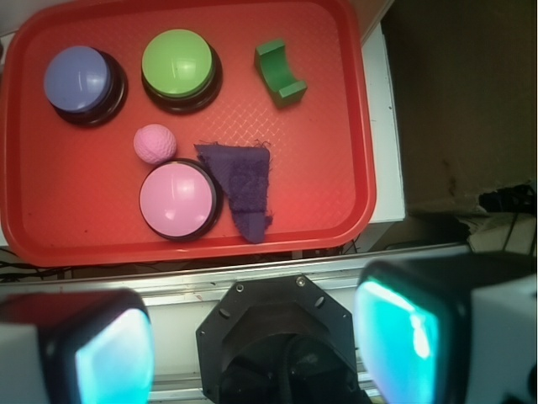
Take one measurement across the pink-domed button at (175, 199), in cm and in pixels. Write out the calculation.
Real span ≈ 7.1 cm
Endpoints: (148, 176), (204, 223)
Span in pixels = √((204 − 148)² + (223 − 176)²) = 73 px
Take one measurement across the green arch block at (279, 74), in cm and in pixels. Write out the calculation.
Real span ≈ 6.9 cm
Endpoints: (264, 44), (294, 102)
Span in pixels = √((294 − 264)² + (102 − 44)²) = 65 px
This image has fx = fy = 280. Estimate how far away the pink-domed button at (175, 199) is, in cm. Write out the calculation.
Distance = focal length × real span ÷ span in pixels = 280 × 7.1 ÷ 73 = 27.2 cm
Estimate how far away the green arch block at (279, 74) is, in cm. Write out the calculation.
Distance = focal length × real span ÷ span in pixels = 280 × 6.9 ÷ 65 = 29.7 cm
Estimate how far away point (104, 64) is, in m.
0.275
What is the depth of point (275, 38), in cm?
31.1
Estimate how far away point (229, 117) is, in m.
0.304
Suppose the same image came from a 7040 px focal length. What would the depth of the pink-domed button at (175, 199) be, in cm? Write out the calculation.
Distance = focal length × real span ÷ span in pixels = 7040 × 7.1 ÷ 73 = 684.7 cm
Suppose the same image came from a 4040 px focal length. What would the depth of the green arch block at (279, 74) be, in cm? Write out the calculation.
Distance = focal length × real span ÷ span in pixels = 4040 × 6.9 ÷ 65 = 428.9 cm
